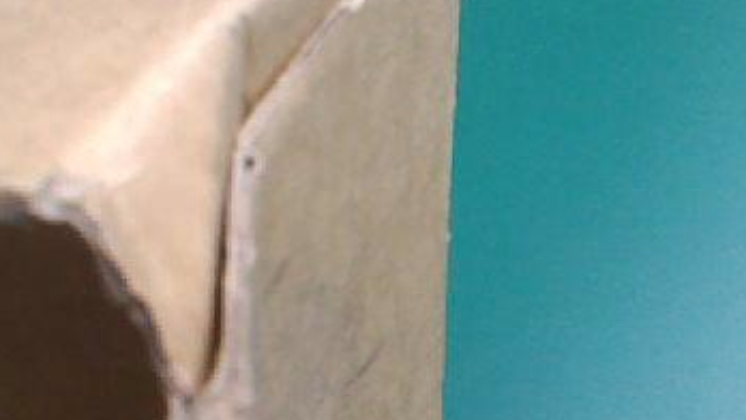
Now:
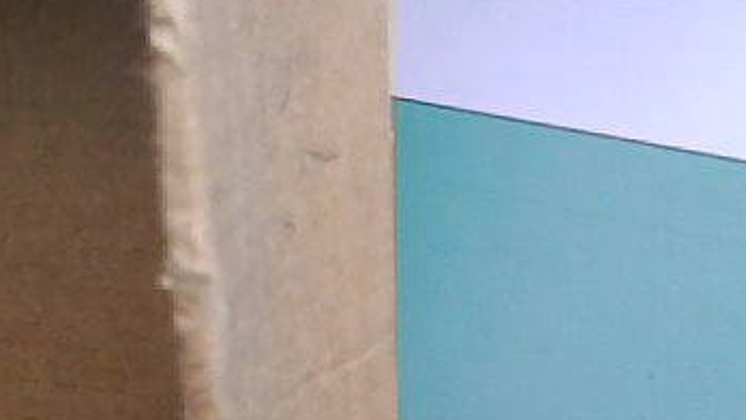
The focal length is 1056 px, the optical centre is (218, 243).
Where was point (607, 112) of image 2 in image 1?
out of view
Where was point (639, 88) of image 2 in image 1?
out of view
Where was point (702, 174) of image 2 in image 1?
out of view
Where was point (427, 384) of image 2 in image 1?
out of view
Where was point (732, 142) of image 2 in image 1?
out of view
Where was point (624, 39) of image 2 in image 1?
out of view
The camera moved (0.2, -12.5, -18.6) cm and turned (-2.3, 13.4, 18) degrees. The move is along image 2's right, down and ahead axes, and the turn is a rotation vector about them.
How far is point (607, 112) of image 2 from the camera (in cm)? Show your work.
Same point in image 1: out of view, so can't triangulate
Depth ≈ 59.5 cm
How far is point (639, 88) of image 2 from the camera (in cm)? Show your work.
Same point in image 1: out of view, so can't triangulate
Depth ≈ 59.8 cm
